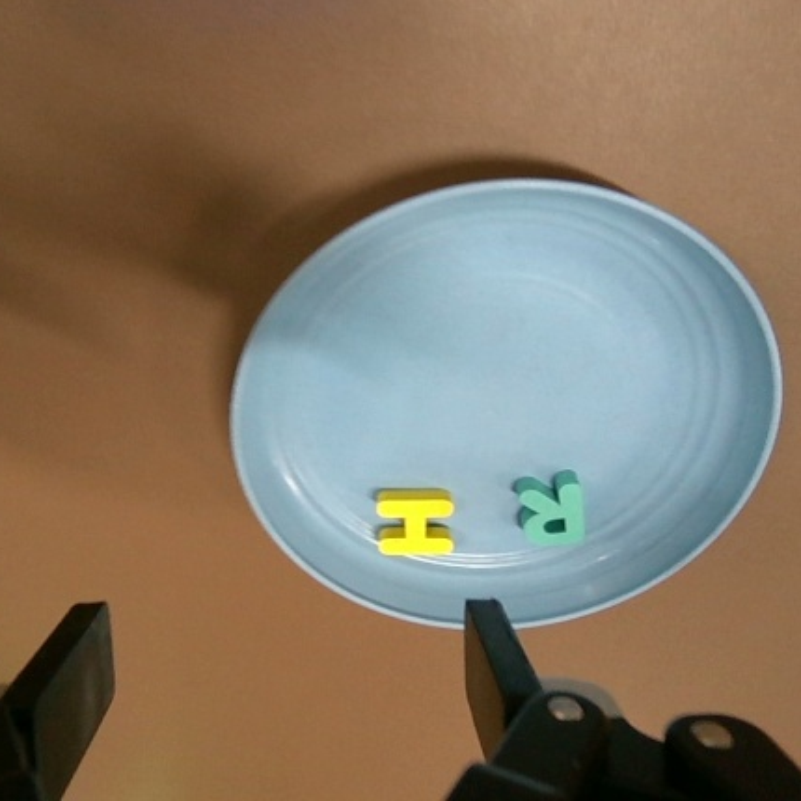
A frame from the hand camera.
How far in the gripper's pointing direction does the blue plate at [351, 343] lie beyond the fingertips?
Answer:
10.9 centimeters.
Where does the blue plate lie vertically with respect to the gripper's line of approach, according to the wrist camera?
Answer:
Up 5.2 centimeters.
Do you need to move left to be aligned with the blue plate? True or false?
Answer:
False.
